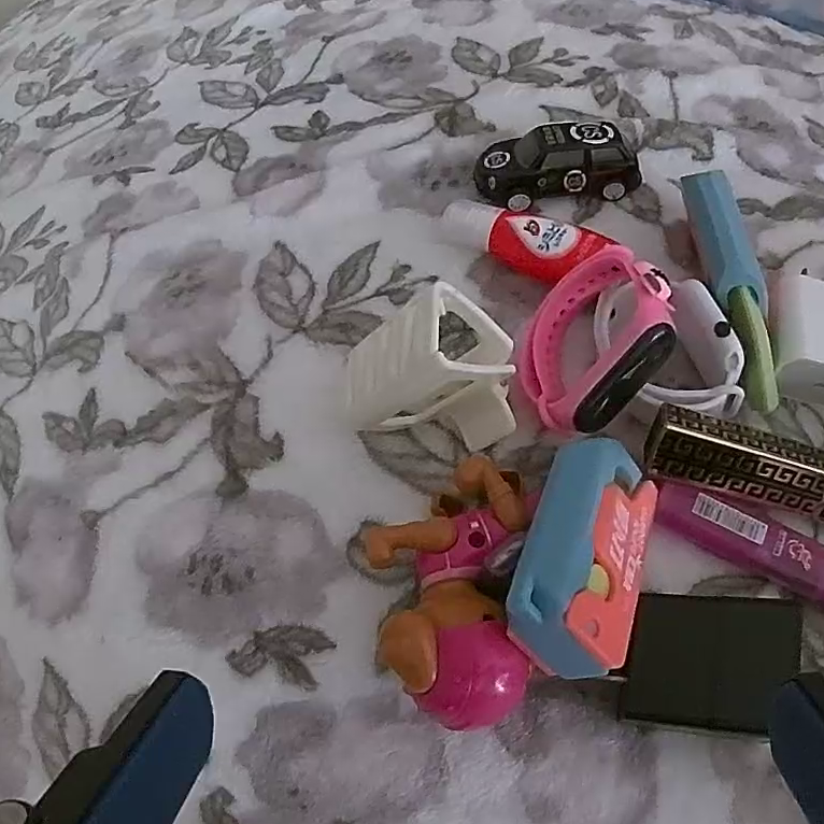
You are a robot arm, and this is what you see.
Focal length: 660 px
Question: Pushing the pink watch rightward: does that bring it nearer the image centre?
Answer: No.

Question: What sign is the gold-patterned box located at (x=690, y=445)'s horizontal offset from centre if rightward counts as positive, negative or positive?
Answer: Positive.

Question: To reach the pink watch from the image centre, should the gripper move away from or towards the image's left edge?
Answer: Away from.

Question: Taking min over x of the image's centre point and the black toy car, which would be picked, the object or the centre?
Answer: The centre.

